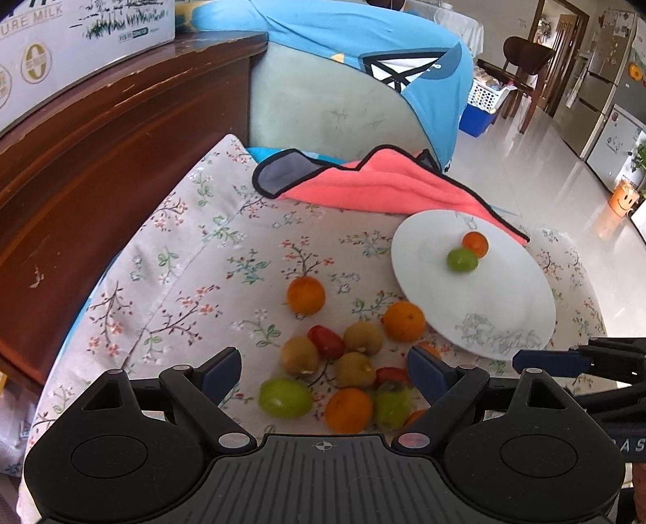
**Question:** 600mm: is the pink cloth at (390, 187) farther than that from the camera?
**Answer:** nope

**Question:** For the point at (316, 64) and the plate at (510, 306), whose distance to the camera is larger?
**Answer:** point at (316, 64)

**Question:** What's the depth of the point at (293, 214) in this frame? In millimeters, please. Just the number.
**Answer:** 339

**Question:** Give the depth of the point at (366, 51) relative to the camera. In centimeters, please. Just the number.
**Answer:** 33.3

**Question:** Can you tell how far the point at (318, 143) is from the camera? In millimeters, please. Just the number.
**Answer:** 450

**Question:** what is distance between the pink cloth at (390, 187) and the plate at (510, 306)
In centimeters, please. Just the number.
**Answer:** 19.6

